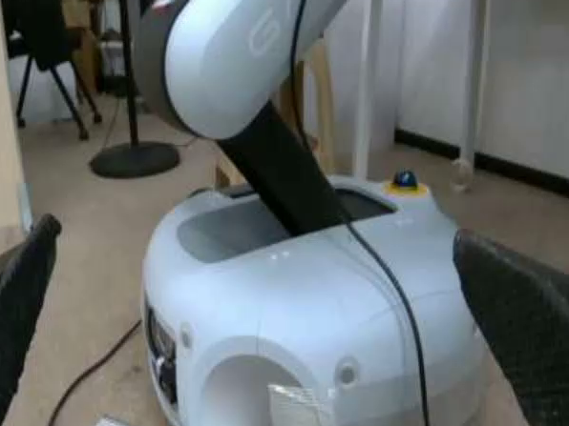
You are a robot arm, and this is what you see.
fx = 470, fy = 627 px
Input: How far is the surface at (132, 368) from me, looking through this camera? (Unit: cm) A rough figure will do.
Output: 86
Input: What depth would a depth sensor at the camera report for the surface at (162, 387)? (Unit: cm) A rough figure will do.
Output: 70
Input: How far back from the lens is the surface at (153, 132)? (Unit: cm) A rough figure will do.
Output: 245
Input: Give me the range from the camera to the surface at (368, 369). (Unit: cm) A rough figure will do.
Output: 57
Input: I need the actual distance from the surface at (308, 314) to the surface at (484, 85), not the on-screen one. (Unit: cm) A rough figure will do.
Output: 145
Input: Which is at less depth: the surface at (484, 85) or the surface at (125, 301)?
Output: surface at (125, 301)
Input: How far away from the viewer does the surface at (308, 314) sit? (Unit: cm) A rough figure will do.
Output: 58
